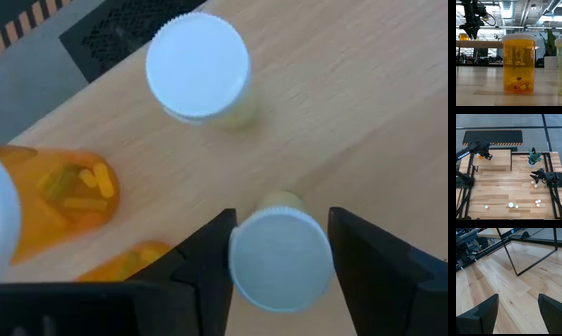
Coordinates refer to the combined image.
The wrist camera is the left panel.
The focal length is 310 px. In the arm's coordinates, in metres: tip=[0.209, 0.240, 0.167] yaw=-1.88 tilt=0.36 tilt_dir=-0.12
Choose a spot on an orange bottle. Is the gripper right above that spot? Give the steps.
Orange bottle: pixel (60, 193)
Going straight down, the gripper lands at: (282, 222)
Gap right in the image: about -0.079 m
Gap up in the image: about 0.010 m
Image right, in the arm's axes = (cos(yaw), sin(yaw)) = (cos(-1.88), sin(-1.88)) = (-0.304, -0.953)
Image up, in the arm's axes = (-sin(yaw), cos(yaw)) = (0.953, -0.304)
Move = gap right * image right + gap up * image up = -0.079 * (-0.304, -0.953) + 0.010 * (0.953, -0.304) = (0.034, 0.072) m
New position = tip + move = (0.209, 0.240) + (0.034, 0.072) = (0.243, 0.312) m
Distance to move = sqrt(0.034^2 + 0.072^2) = 0.080 m
Lined up (within 0.02 m)? 0.080 >= 0.02, so no
